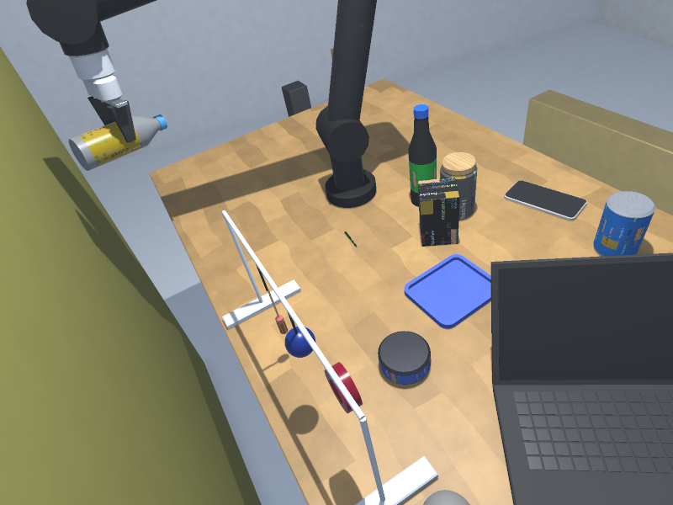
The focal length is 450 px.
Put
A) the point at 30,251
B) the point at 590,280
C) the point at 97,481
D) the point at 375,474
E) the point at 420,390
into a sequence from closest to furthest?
the point at 97,481 → the point at 375,474 → the point at 30,251 → the point at 590,280 → the point at 420,390

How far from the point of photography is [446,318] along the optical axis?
0.79 m

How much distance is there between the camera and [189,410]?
108.4 centimetres

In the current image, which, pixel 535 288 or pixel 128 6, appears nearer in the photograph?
pixel 535 288

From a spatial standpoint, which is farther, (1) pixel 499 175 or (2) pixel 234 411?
(2) pixel 234 411

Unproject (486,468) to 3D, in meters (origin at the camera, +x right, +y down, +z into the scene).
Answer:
(0.205, 0.294, 0.606)

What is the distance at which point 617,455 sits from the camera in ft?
1.91

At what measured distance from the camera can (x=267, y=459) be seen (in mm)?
1587

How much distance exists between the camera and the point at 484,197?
1.02m

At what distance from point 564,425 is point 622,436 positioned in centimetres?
6.9

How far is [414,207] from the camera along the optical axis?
103.8 centimetres

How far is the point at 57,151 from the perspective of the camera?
42.80 inches

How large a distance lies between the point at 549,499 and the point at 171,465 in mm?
553

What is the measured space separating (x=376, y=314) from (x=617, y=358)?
0.38 metres

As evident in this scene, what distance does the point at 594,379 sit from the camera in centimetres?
65.2

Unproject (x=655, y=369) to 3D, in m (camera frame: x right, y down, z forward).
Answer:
(0.455, 0.167, 0.634)

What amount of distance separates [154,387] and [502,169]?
0.92m
